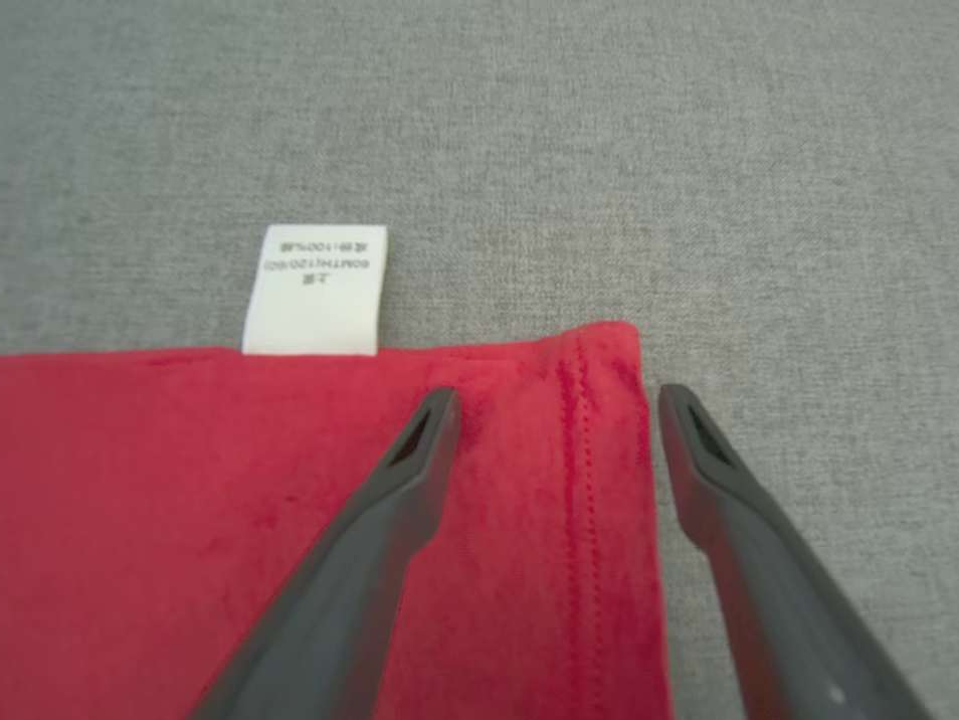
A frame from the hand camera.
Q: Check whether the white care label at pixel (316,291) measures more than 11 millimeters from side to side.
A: yes
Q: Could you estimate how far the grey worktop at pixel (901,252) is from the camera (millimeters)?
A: about 134 millimeters
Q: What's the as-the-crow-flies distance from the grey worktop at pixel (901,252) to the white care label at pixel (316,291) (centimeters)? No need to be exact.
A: about 15 centimeters
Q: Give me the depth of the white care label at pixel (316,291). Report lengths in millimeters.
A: about 105 millimeters
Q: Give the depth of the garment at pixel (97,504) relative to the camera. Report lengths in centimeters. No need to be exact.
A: about 9 centimeters
